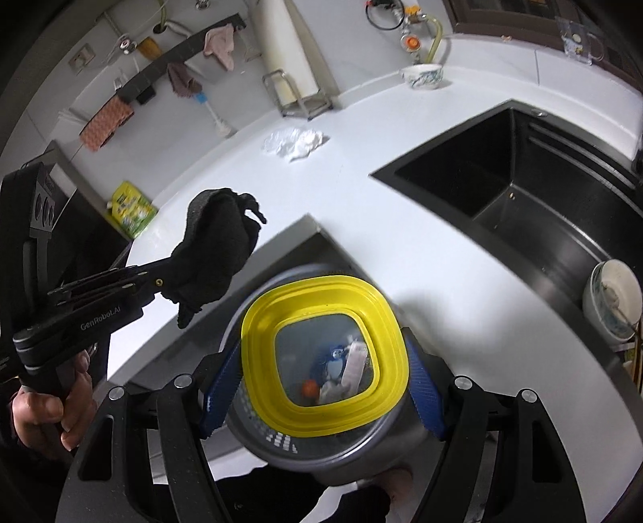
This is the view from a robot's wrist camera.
At what distance from the camera does the surface at column 143, row 344 appear?
306 millimeters
I wonder if the surface at column 454, row 168 is further away from the camera than the surface at column 197, row 387. True or false?
true
Which one is more distant from the lens: the surface at column 195, row 301 or the surface at column 203, row 154?
the surface at column 203, row 154
What's the depth of the surface at column 225, row 242 in this frame?
179 millimeters
The surface at column 195, row 301 to the surface at column 454, row 168, how far?
400 millimeters
What's the depth of the surface at column 435, row 283 in this frame?
189 millimeters
